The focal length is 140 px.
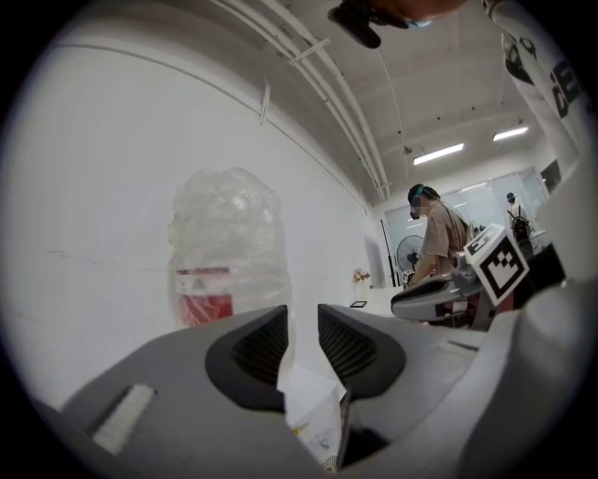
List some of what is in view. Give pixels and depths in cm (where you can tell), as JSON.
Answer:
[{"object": "person", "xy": [437, 234]}, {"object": "white dispenser", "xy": [314, 416]}, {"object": "bottle", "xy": [224, 248], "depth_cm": 20.0}]

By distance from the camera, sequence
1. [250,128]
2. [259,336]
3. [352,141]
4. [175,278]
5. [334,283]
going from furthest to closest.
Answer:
[352,141] > [334,283] > [250,128] > [175,278] > [259,336]

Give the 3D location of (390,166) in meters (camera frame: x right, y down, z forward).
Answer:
(2.495, -1.984, 3.269)

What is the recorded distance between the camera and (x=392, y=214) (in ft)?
11.19

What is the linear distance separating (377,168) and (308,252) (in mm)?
2508

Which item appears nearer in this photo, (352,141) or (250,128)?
(250,128)

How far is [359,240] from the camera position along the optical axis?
1733 millimetres

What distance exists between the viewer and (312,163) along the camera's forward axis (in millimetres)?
1182

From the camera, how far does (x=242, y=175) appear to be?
9.56 inches

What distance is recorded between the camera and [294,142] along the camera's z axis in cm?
102.3

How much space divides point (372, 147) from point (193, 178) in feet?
7.67

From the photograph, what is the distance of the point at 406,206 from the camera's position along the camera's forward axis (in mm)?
3156

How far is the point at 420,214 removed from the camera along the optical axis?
84.6 centimetres

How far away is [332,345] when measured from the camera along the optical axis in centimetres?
7.6

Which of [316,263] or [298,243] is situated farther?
[316,263]

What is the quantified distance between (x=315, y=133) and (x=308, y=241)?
1.57 metres

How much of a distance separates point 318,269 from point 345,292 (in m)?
0.42

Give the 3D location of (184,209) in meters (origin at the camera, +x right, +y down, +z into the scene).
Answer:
(-0.196, -0.049, 0.195)
